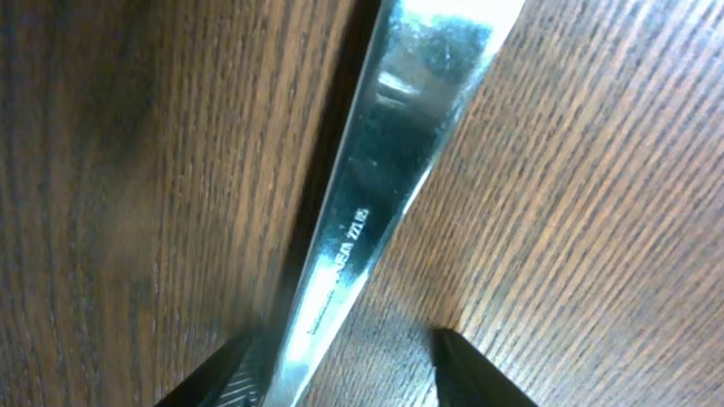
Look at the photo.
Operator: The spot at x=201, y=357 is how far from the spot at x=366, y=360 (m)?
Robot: 0.039m
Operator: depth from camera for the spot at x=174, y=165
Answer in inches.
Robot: 2.9in
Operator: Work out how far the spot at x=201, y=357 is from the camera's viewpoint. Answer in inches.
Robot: 3.9in
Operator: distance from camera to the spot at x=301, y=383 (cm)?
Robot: 9.9cm
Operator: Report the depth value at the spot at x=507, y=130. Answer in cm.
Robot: 7.1cm
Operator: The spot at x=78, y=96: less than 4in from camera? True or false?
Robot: true
